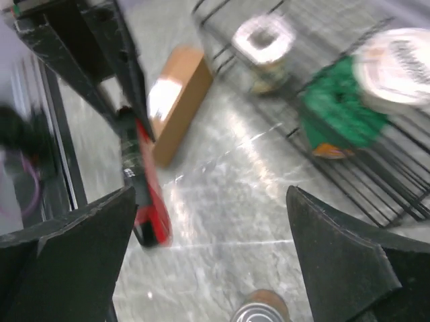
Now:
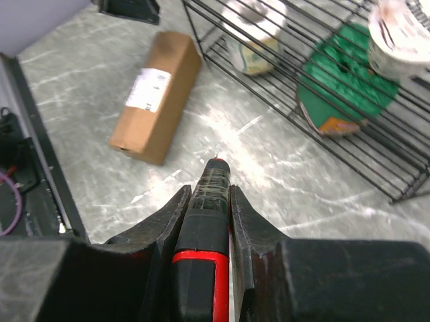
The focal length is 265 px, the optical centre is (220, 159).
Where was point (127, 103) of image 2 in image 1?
hidden
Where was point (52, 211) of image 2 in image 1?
[65, 200]
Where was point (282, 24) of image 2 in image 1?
[288, 51]
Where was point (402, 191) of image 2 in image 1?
[390, 219]
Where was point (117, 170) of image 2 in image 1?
hidden
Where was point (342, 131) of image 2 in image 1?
[336, 156]
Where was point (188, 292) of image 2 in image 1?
moved
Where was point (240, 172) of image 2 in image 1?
[238, 184]
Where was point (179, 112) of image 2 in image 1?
[188, 122]
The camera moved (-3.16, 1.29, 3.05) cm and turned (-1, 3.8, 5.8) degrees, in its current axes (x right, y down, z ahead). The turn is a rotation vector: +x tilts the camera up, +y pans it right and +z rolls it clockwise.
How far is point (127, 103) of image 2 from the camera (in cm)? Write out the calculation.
In image 1: hidden, so can't triangulate
Depth ~ 45.4 cm
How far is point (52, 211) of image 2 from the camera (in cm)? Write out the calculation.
In image 1: (65, 200)
Lens distortion: small
With the camera's turn undone = (65, 200) rotated by (1, -3.8, -5.8) degrees = (46, 214)
Parallax in x = 46 - 52 = -6 px, too small to triangulate
Depth ~ 51.5 cm
